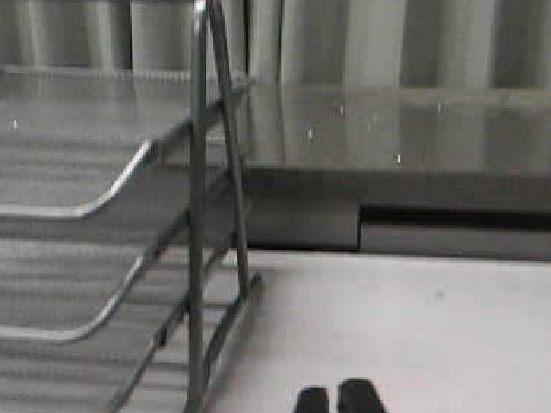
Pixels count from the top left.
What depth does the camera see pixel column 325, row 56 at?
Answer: about 52.9 in
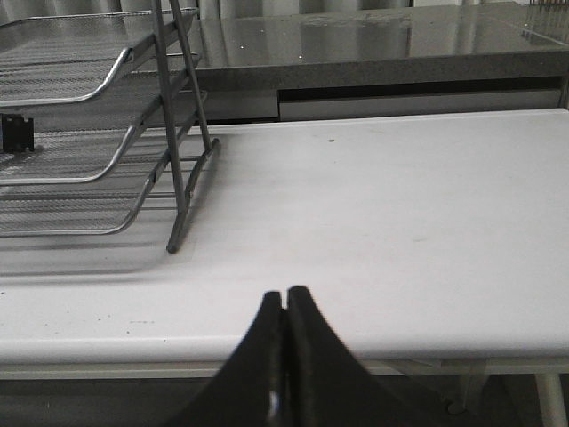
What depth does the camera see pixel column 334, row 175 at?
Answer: about 22.3 in
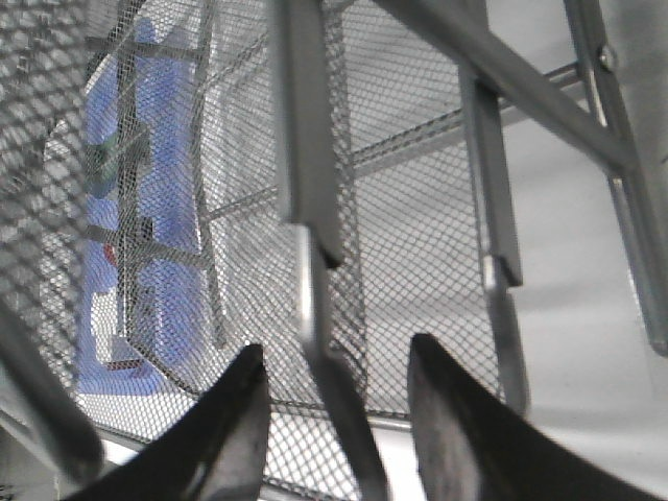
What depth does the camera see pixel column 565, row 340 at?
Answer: about 7.4 in
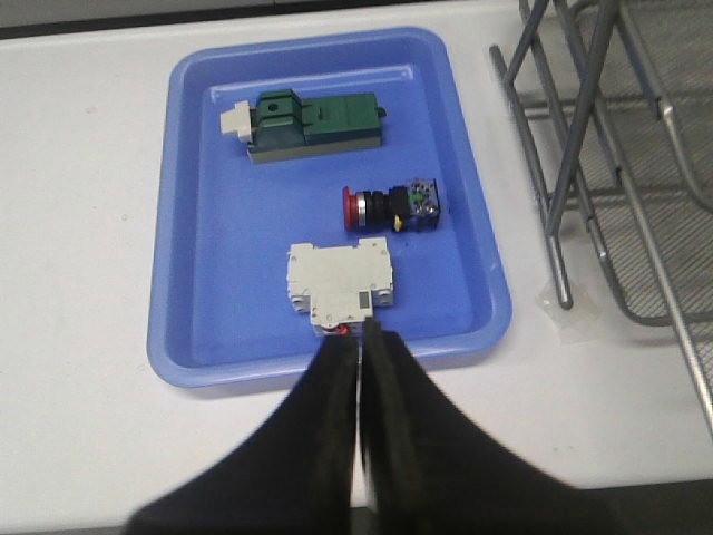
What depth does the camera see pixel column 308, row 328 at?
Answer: about 16.3 in
